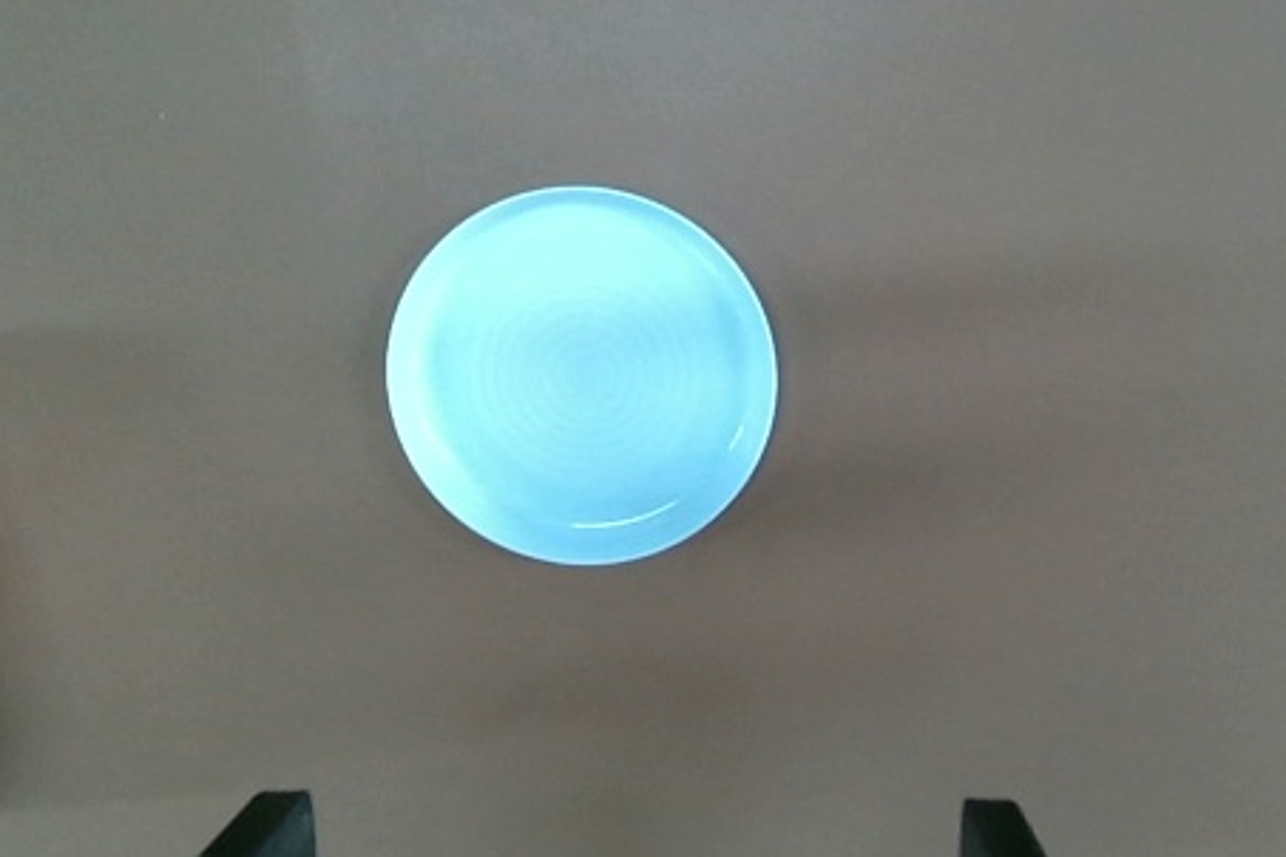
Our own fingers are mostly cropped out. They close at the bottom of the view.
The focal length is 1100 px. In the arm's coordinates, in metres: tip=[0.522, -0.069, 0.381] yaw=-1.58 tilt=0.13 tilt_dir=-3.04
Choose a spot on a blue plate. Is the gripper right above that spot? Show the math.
Blue plate: pixel (580, 376)
Going straight down, the gripper lands at: (680, 357)
Error right in the image ≈ -0.049 m
Error up in the image ≈ -0.008 m
Image right, in the arm's axes = (cos(yaw), sin(yaw)) = (cos(-1.58), sin(-1.58)) = (-0.009, -1.000)
Image up, in the arm's axes = (-sin(yaw), cos(yaw)) = (1.000, -0.009)
Move = error right × image right + error up × image up = -0.049 × (-0.009, -1.000) + (-0.008) × (1.000, -0.009) = (-0.008, 0.049) m
New position = tip + move = (0.522, -0.069) + (-0.008, 0.049) = (0.514, -0.020) m
Distance to move = √((-0.008)² + 0.049²) = 0.050 m
Lined up (within 0.02 m)? 0.050 ≥ 0.02, so no
